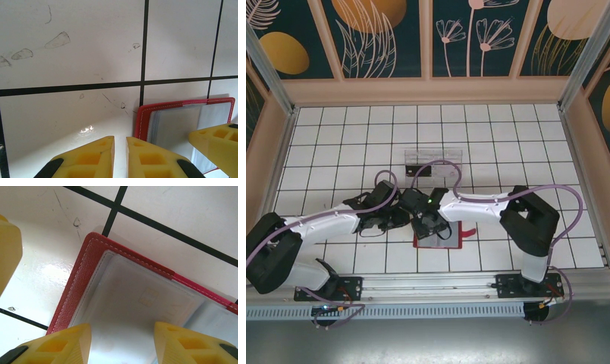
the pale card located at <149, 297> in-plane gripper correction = right by 1.6 centimetres and up by 2.0 centimetres
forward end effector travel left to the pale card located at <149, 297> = 0.7 centimetres
